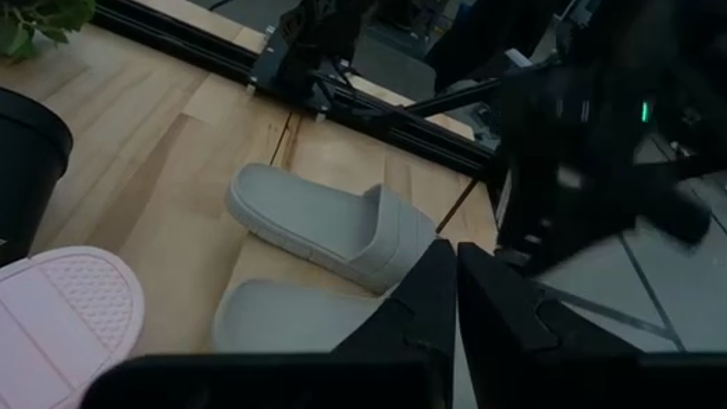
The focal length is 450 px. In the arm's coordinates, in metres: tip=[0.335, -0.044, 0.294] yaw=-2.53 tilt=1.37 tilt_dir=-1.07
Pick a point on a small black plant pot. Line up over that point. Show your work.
Small black plant pot: pixel (20, 142)
Going straight down, the gripper lands: below the picture
Offset right in the picture: about -0.226 m
Offset up in the picture: about 0.201 m
Picture right, in the arm's axes = (cos(yaw), sin(yaw)) = (cos(-2.53), sin(-2.53)) = (-0.819, -0.574)
Picture up, in the arm's axes = (-sin(yaw), cos(yaw)) = (0.574, -0.819)
Move = offset right * picture right + offset up * picture up = -0.226 * (-0.819, -0.574) + 0.201 * (0.574, -0.819) = (0.300, -0.035) m
Goal = tip + move = (0.335, -0.044) + (0.300, -0.035) = (0.635, -0.079) m
Distance to move = sqrt(0.300^2 + (-0.035)^2) = 0.302 m
Lined up before moving (within 0.02 m)? 0.302 >= 0.02, so no
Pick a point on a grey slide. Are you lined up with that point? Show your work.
Grey slide: pixel (363, 234)
Going straight down, the gripper lands: below the picture
Offset right in the picture: about 0.039 m
Offset up in the picture: about 0.258 m
Picture right, in the arm's axes = (cos(yaw), sin(yaw)) = (cos(-2.53), sin(-2.53)) = (-0.819, -0.574)
Picture up, in the arm's axes = (-sin(yaw), cos(yaw)) = (0.574, -0.819)
Move = offset right * picture right + offset up * picture up = 0.039 * (-0.819, -0.574) + 0.258 * (0.574, -0.819) = (0.116, -0.234) m
Goal = tip + move = (0.335, -0.044) + (0.116, -0.234) = (0.451, -0.278) m
Distance to move = sqrt(0.116^2 + (-0.234)^2) = 0.261 m
Lined up (within 0.02 m)? 0.261 >= 0.02, so no
